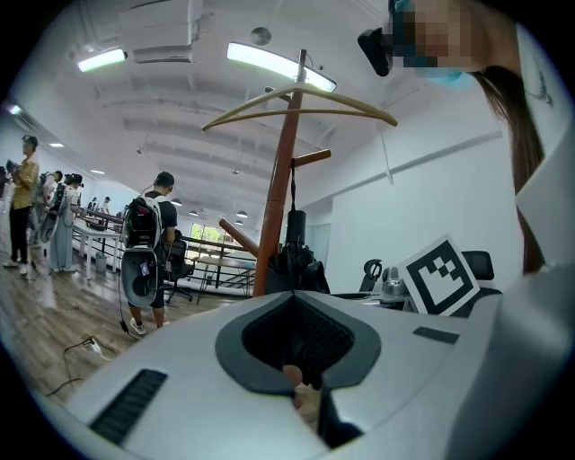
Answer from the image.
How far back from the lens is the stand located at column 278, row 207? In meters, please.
Somewhere near 0.224m.
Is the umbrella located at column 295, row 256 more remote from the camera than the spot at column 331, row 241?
no
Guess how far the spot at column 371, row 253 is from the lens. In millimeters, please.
The camera is 1395mm from the spot at column 371, row 253.
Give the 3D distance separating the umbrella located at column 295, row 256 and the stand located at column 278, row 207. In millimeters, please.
It's about 88mm.
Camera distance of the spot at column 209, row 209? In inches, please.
Looks like 186.2in.
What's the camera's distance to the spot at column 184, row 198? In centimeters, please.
Depth: 432.0cm.
